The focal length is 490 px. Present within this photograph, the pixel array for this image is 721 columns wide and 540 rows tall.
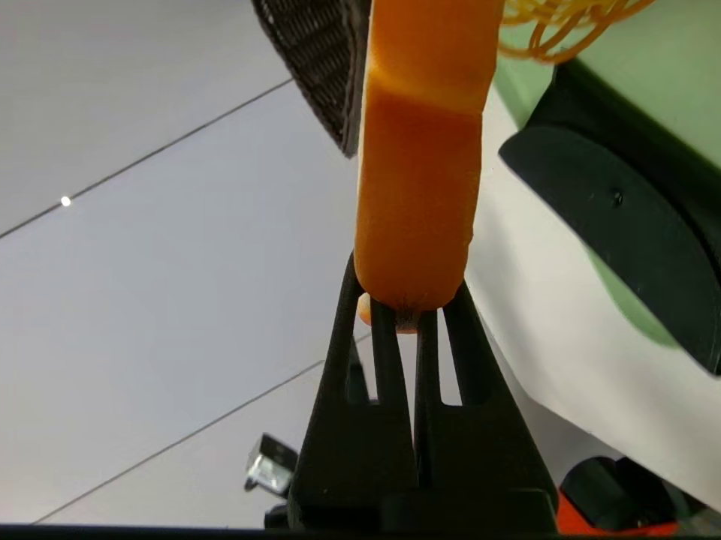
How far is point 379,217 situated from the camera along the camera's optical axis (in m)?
0.10

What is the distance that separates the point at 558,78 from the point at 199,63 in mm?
451

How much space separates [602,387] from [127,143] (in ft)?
2.10

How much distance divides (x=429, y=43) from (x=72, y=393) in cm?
79.0

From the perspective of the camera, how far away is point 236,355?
2.407 ft

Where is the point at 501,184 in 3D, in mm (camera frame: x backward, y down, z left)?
(-435, -77, -125)

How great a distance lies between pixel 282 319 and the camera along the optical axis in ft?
2.44

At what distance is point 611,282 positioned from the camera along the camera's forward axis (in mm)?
337

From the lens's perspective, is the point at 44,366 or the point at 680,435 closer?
the point at 680,435

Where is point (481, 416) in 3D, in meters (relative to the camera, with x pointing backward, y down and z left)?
(-0.077, 0.023, -0.019)

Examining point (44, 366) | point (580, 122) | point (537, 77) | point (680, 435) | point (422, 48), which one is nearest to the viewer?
point (422, 48)

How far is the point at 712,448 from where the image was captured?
335mm

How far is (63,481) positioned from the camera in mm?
704

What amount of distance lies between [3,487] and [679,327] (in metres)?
0.87

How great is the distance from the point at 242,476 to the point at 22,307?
16.10 inches

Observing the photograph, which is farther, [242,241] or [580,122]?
[242,241]

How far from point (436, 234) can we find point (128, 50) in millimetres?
504

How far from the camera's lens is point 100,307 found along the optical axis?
27.93 inches

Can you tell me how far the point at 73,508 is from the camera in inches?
27.75

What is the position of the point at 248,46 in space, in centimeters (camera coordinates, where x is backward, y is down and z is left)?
(-59.4, -27.4, 13.8)

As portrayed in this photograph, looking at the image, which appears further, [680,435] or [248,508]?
[248,508]

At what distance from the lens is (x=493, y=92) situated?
364mm

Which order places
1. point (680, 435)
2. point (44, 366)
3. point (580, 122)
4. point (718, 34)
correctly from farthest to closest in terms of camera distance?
1. point (44, 366)
2. point (680, 435)
3. point (580, 122)
4. point (718, 34)
